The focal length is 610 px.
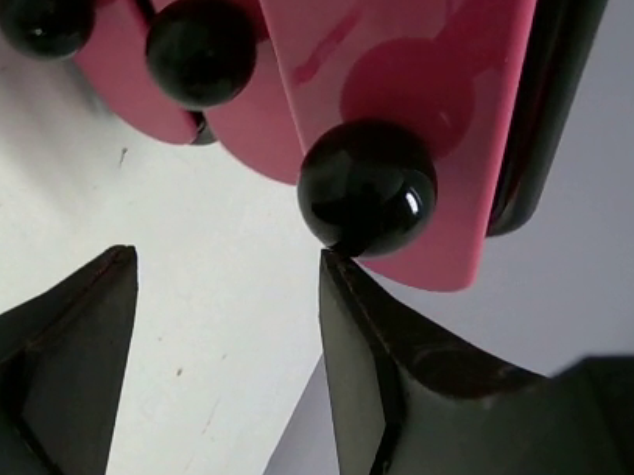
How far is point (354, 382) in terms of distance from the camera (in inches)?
3.96

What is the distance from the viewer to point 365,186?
0.434ft

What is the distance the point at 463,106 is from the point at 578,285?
19.40 inches

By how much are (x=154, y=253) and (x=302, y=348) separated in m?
0.42

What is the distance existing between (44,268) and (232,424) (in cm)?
37.9

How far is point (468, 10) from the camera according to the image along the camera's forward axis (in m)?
0.11

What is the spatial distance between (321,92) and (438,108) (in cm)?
2.9

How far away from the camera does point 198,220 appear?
1.301ft

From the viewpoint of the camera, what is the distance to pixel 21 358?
0.257ft

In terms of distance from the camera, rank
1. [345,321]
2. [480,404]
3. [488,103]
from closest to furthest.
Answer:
[480,404] < [345,321] < [488,103]

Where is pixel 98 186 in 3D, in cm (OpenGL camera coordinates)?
(-10.7, 2.5, -29.0)

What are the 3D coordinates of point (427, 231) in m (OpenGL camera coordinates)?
(0.031, 0.002, -0.181)

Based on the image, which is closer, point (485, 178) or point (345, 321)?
point (345, 321)

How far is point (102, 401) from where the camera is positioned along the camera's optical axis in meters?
0.12

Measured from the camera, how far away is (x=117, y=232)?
0.32m

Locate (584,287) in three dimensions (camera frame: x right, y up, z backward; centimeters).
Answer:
(23.6, -4.3, -57.5)

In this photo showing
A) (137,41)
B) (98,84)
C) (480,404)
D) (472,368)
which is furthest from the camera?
(98,84)

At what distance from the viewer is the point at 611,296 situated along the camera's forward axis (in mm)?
565

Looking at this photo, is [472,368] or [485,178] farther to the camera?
[485,178]

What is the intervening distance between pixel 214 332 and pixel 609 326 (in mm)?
360

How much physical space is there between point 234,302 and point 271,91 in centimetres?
33.2

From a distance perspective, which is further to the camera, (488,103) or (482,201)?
(482,201)

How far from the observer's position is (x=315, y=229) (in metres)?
0.14
